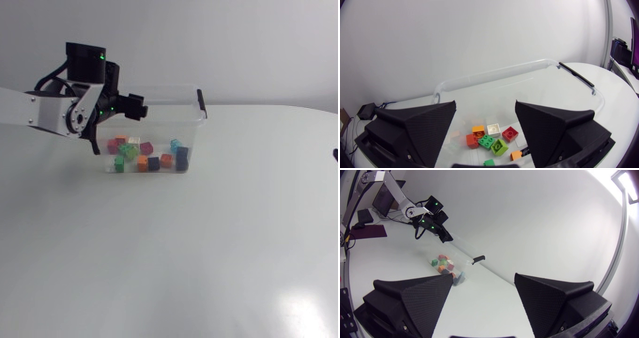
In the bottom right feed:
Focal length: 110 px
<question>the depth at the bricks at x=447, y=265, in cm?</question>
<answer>48.4</answer>
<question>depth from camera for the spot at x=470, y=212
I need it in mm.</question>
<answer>860</answer>
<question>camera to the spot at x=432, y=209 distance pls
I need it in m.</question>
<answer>0.333</answer>
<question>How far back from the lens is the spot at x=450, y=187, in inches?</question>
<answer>36.6</answer>
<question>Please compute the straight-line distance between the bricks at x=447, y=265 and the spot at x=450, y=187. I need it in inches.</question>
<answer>34.0</answer>
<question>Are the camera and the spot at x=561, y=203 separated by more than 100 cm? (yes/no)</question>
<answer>no</answer>
